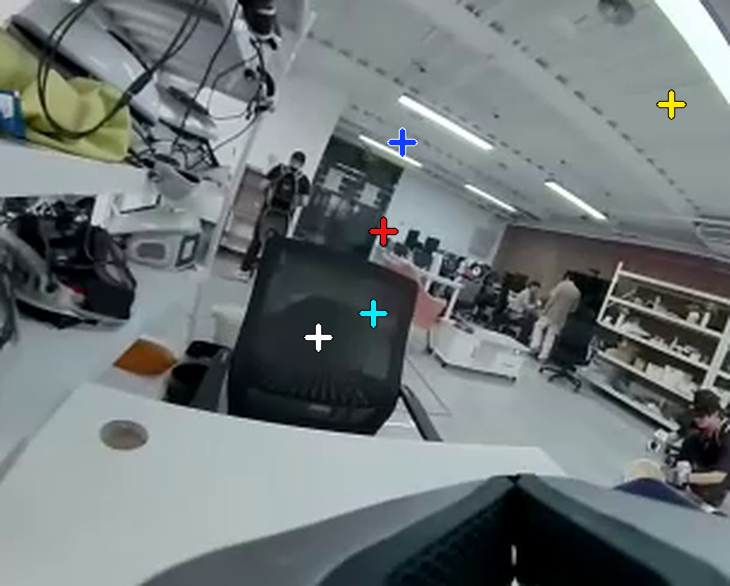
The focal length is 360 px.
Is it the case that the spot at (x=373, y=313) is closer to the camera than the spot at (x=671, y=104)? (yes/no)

yes

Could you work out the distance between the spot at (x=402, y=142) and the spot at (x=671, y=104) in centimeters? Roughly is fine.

Somewhere around 346 cm.

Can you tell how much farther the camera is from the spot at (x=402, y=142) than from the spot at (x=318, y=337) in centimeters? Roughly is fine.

The spot at (x=402, y=142) sits 375 cm further back.

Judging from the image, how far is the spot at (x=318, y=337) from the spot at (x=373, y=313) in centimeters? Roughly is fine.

I'd say 18 cm.

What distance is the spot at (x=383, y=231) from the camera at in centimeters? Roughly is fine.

Roughly 513 cm.

